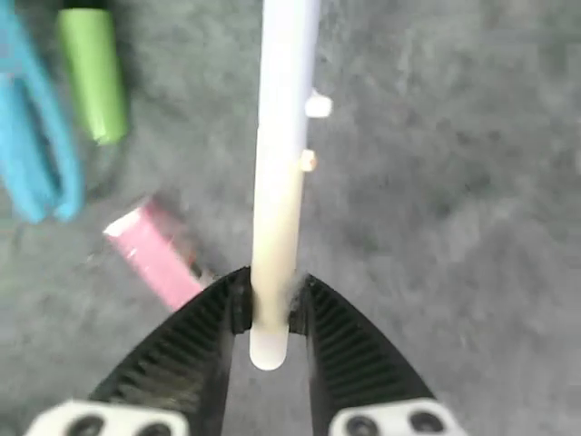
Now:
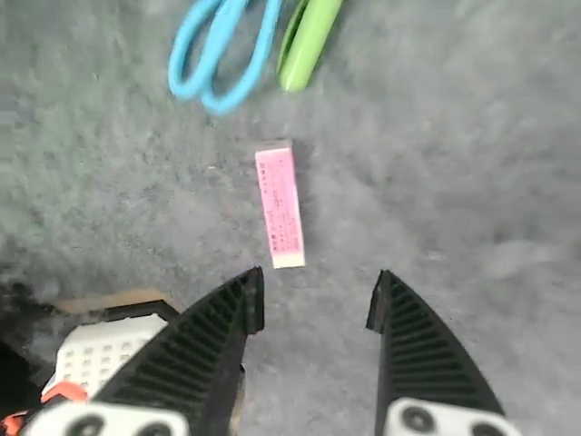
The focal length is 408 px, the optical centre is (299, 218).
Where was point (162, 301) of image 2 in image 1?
hidden
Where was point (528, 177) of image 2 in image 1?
[440, 127]
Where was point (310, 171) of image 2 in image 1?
[190, 221]
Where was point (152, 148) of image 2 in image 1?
[23, 261]
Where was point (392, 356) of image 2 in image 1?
on the gripper
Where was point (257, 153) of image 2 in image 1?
[105, 228]
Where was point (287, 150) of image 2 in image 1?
[134, 212]
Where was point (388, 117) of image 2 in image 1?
[239, 129]
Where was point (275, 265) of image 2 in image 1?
hidden
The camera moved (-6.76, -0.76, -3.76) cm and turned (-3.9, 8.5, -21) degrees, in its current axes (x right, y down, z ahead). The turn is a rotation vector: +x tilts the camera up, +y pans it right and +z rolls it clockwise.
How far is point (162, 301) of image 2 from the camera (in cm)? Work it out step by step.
Same point in image 1: hidden, so can't triangulate
Depth by eye ≈ 22.9 cm
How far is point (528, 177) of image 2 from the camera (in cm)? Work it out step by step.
Same point in image 1: (440, 127)
Lens distortion: small
Without the rotation = (440, 127) rotated by (3.9, -8.5, 21) degrees = (405, 147)
Shift in x = 405 - 528 = -123 px
Pixels from centre = 405 - 299 = 106 px
Depth = (focal length × move right - pixels from centre × move ahead) / shift = (408 × (-6.76) - 106 × (-3.76)) / (-123) = (-2758.08 - (-398.56)) / (-123) = -2359.52 / (-123) = 19.2 cm
